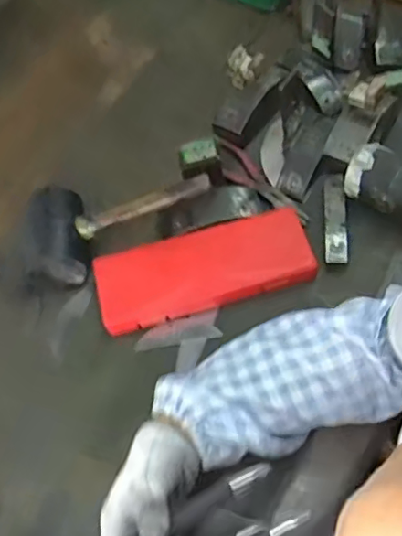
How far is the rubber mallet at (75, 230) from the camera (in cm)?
70.0
